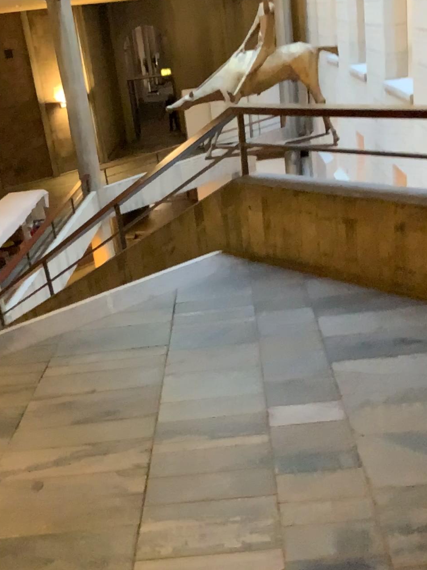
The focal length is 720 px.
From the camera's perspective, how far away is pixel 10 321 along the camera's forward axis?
408cm

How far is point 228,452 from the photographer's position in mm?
2640

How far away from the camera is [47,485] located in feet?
8.43

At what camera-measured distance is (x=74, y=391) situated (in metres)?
3.22

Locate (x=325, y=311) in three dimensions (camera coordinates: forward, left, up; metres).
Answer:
(3.71, -0.58, -0.14)

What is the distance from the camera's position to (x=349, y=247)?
4048mm

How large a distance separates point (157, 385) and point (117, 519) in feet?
2.95

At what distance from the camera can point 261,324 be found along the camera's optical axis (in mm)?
3642

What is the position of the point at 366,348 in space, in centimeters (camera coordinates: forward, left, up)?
(325, -69, -29)

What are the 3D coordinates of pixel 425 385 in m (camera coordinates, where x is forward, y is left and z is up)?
(2.89, -0.85, -0.40)

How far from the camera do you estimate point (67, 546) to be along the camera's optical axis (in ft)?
7.39

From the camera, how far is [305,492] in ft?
7.76

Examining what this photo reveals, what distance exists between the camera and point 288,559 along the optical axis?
6.83 ft

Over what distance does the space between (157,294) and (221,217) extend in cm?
88

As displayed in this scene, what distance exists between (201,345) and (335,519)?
56.2 inches
